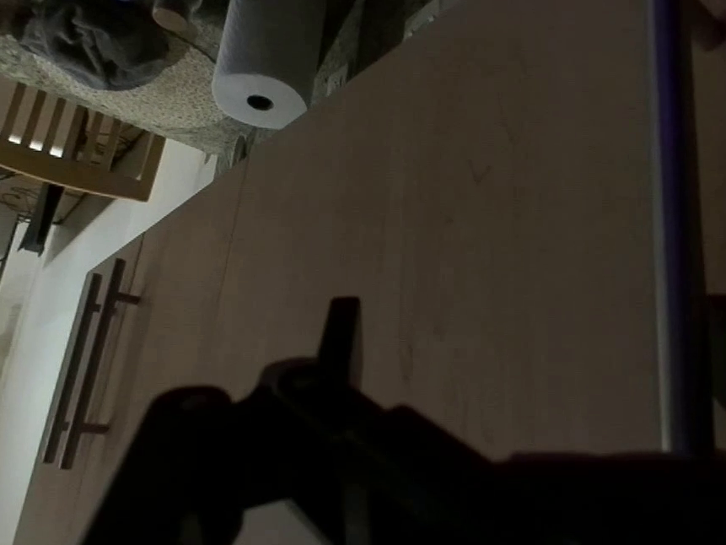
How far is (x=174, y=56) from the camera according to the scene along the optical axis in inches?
46.79

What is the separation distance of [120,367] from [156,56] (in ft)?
2.304

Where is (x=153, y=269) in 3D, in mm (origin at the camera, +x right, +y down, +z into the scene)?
(-209, -3, 642)

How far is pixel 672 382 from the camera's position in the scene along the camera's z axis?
13.6 centimetres

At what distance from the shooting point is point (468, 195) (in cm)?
25.9

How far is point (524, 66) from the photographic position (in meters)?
0.250

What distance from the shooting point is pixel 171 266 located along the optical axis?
593mm

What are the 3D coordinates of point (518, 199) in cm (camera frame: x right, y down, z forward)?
(6.0, -2.8, 23.3)

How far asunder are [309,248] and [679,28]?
0.253m

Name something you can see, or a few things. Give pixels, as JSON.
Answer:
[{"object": "bar", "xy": [674, 167]}]

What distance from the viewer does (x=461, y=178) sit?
10.48 inches

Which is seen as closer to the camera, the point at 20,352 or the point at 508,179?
the point at 508,179

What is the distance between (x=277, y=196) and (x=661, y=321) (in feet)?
1.054

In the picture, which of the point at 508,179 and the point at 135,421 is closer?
the point at 508,179

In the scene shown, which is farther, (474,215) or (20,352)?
(20,352)

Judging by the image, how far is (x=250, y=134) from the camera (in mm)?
1407

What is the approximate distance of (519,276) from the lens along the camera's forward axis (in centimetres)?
22.2

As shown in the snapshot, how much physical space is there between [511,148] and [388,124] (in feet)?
0.340
